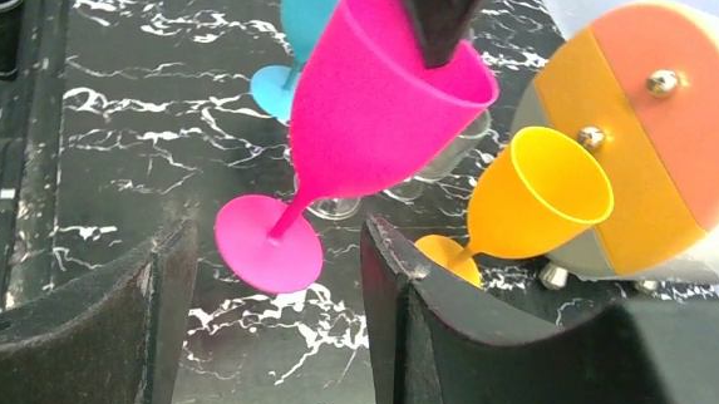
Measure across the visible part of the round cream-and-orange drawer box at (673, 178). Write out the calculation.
Actual size: about 22.1 cm
Edges: (673, 3), (673, 277)
Size in pixels = 277 - 3 = 274 px
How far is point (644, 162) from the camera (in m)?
0.43
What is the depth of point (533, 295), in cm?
53.0
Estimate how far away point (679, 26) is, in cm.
42.2
